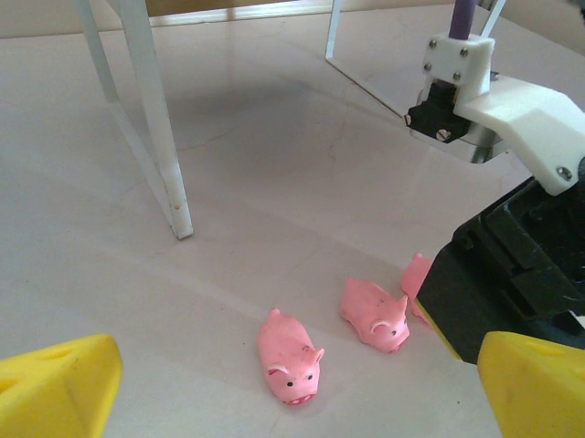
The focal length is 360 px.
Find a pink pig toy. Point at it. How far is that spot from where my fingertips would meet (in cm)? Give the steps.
Where the fingertips would meet: at (298, 352), depth ~ 9.4 cm
Pink pig toy: at (289, 356), depth ~ 19.0 cm
Ahead = object depth - fingertip depth = 19.0 - 9.4 = 9.6 cm
Right of the fingertips ~ -0.3 cm
Down from the fingertips ~ 3.8 cm
Total distance = sqrt(ahead**2 + right**2 + down**2) = sqrt(9.6**2 + (-0.3)**2 + 3.8**2) = 10.3 cm
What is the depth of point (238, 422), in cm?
18.9
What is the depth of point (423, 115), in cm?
16.3
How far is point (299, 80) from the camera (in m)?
0.448
